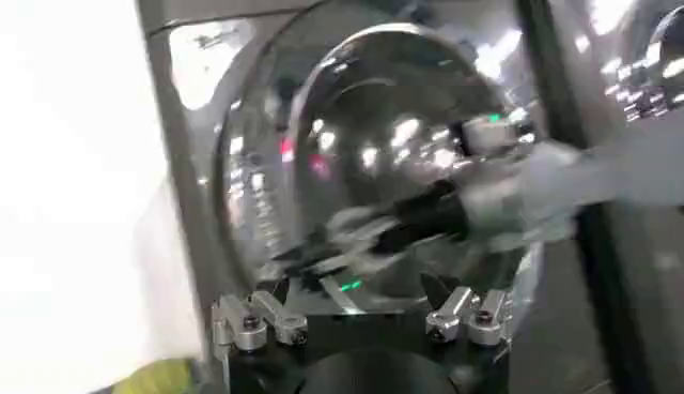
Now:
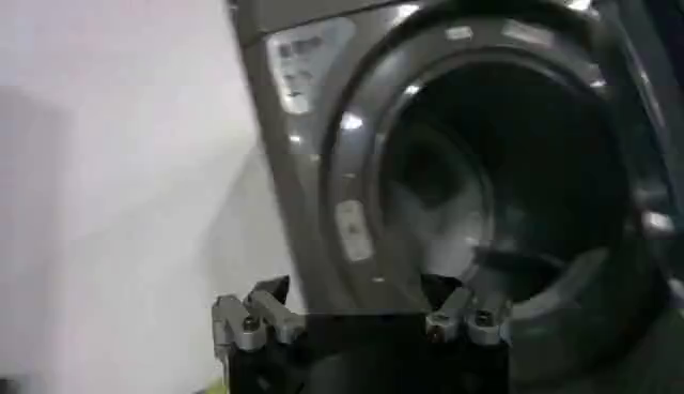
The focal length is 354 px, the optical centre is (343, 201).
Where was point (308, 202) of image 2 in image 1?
[203, 192]
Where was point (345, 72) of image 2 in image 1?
[246, 70]
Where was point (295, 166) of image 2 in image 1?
[192, 156]
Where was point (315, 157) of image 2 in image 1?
[212, 149]
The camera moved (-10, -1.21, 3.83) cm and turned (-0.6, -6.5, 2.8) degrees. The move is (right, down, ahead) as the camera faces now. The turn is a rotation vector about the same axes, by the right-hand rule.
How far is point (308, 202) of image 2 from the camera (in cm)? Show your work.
Same point in image 1: (203, 192)
Lens distortion: small
Corrected for the turn = (203, 192) rotated by (0.6, 6.5, -2.8) degrees = (247, 194)
Disparity in x = 247 - 308 = -61 px
Pixels from centre = 247 - 343 = -96 px
Depth = (focal length · move right - pixels from centre · move ahead) / disparity = (354 · (-10) - (-96) · 3.83) / (-61) = (-3540 - (-367.68)) / (-61) = -3172.32 / (-61) = 52.0 cm
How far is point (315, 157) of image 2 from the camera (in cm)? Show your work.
Same point in image 1: (212, 149)
Lens distortion: small
Corrected for the turn = (212, 149) rotated by (0.6, 6.5, -2.8) degrees = (253, 152)
Disparity in x = 253 - 315 = -62 px
Pixels from centre = 253 - 343 = -90 px
Depth = (focal length · move right - pixels from centre · move ahead) / disparity = (354 · (-10) - (-90) · 3.83) / (-62) = (-3540 - (-344.7)) / (-62) = -3195.3 / (-62) = 51.5 cm
